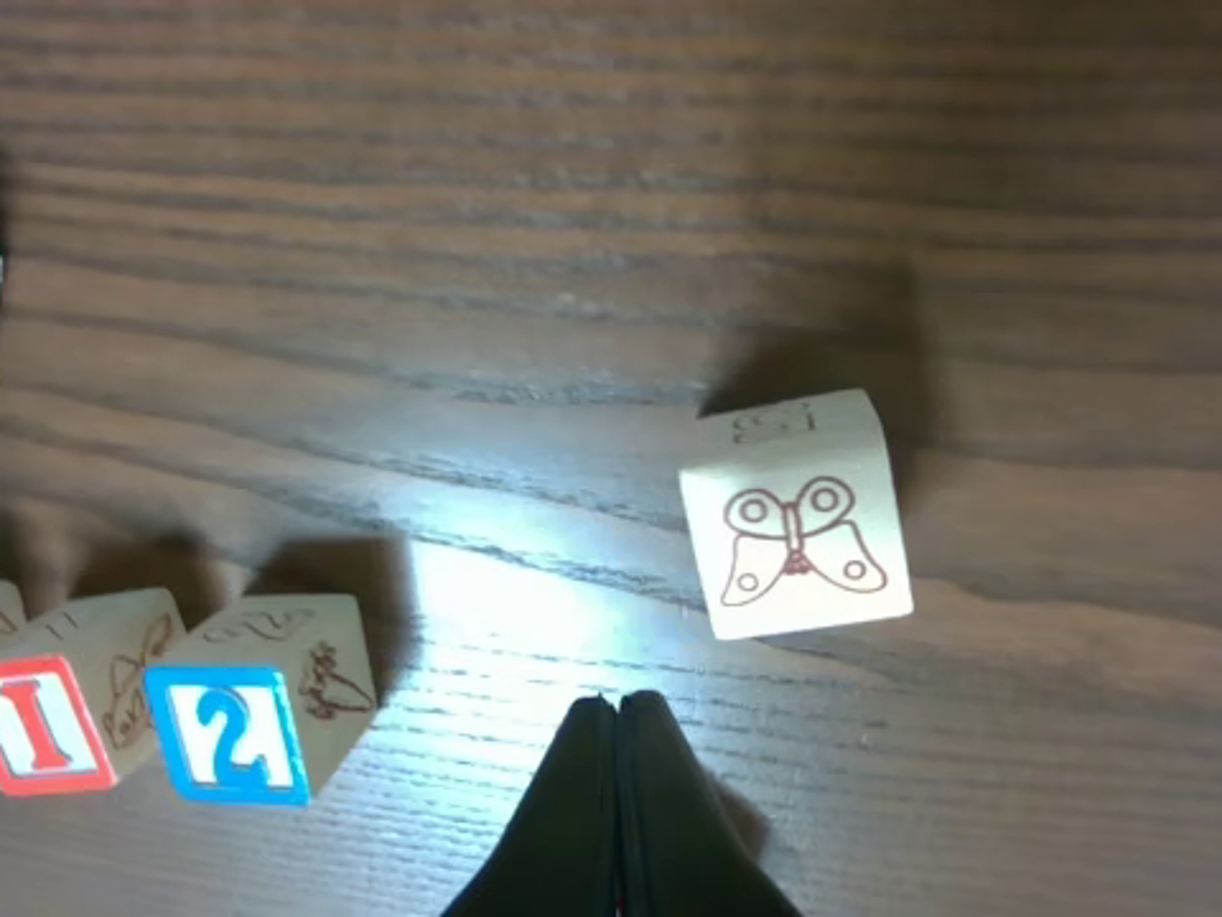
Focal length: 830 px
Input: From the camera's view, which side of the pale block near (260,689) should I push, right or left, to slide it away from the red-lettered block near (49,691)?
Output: Left
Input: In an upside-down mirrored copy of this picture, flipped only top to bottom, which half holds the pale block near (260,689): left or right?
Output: Left
